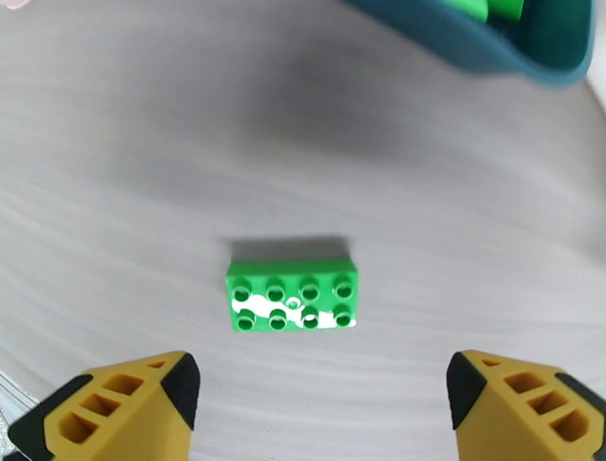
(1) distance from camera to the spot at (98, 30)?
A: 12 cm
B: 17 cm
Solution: A
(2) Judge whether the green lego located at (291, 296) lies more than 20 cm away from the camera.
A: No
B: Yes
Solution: A
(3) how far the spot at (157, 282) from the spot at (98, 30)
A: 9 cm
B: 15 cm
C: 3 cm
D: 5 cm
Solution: B
